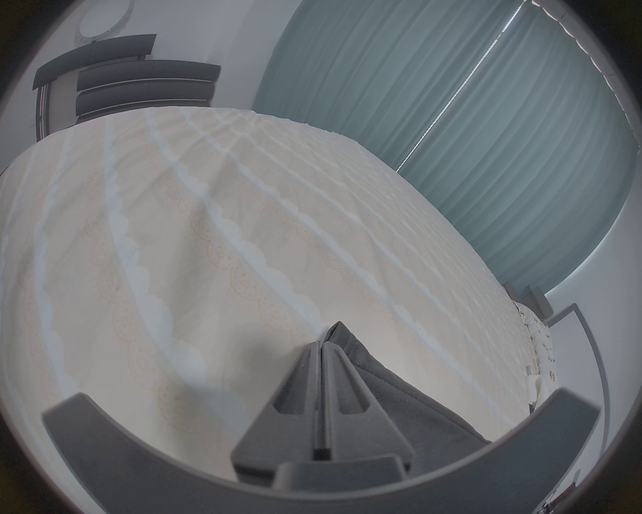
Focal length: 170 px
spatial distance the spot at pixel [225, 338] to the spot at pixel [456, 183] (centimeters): 144
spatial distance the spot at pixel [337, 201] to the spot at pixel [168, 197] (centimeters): 21
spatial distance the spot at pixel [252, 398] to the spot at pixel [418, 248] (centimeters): 32
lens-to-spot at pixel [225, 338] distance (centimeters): 8
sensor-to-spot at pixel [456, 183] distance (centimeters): 96
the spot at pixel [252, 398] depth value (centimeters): 7
